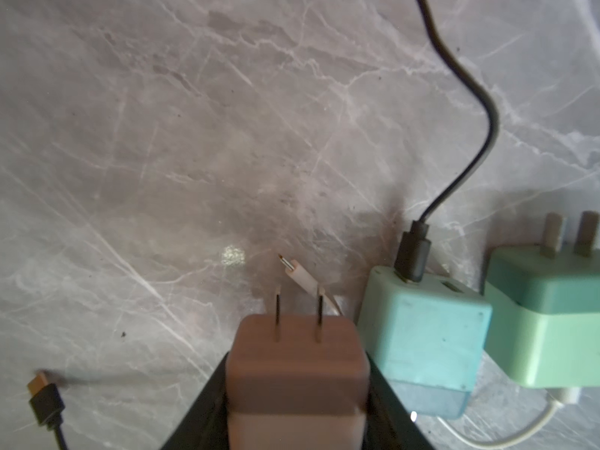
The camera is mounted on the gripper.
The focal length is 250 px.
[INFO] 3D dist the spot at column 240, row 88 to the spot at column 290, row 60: 2 cm.
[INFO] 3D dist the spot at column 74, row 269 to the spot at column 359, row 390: 13 cm.
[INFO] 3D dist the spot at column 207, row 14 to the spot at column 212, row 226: 8 cm.
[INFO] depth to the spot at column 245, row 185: 11 cm.
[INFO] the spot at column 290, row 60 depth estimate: 9 cm.
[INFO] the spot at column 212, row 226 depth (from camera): 11 cm.
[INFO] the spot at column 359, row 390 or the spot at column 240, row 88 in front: The spot at column 359, row 390.
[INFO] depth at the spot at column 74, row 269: 11 cm.
